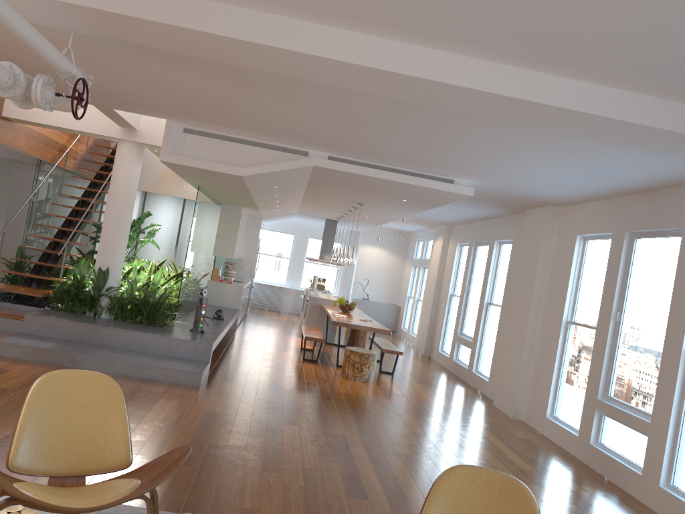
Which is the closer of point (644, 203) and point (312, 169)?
point (644, 203)

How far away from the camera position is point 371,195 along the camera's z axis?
26.6 feet

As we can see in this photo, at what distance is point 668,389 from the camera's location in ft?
16.0

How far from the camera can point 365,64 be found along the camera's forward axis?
3.30 m

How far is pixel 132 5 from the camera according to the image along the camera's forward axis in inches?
125

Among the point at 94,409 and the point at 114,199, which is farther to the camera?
the point at 114,199

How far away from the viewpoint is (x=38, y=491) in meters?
2.42

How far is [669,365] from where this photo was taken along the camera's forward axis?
4913 mm

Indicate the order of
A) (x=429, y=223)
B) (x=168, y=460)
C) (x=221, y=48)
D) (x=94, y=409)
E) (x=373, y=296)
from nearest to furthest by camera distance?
(x=168, y=460), (x=94, y=409), (x=221, y=48), (x=429, y=223), (x=373, y=296)

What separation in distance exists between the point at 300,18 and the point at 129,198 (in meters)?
4.82

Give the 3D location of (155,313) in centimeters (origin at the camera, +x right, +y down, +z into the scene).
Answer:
(-231, 70, 732)

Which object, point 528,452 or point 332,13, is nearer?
point 332,13

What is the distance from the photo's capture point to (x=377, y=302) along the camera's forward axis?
51.0 ft

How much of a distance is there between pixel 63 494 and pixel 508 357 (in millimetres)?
6343

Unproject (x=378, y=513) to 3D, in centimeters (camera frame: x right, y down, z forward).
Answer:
(23, 163, 377)

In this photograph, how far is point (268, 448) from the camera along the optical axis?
15.3ft

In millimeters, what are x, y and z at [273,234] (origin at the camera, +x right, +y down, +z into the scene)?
(-1893, -619, 16379)

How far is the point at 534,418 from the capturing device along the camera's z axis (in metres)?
7.09

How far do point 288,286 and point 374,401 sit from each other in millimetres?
9531

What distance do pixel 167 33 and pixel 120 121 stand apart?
3853 millimetres

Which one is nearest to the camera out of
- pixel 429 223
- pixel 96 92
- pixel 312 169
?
pixel 96 92

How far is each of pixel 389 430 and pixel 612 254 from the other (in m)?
2.88

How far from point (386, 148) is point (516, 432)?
3.54 meters
